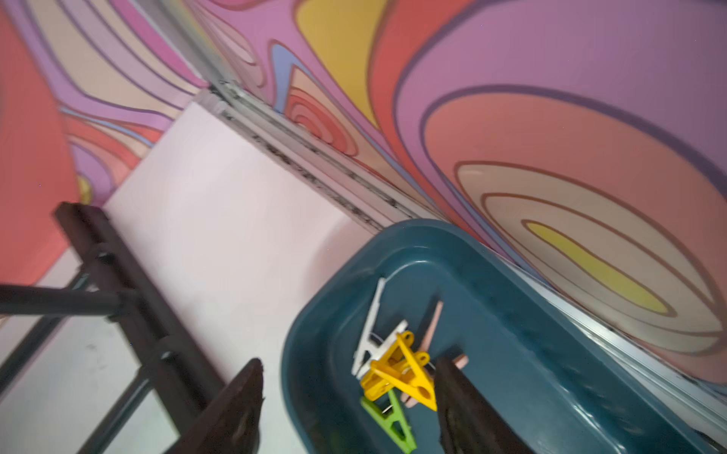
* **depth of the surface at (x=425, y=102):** 6 in
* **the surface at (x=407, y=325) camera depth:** 9 in
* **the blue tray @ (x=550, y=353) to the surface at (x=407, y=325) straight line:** 4 in
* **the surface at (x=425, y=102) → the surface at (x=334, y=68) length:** 3 in
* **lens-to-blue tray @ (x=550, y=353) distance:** 7 in
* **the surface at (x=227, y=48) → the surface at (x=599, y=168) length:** 14 in
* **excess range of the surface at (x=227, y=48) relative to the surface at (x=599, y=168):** 8 in
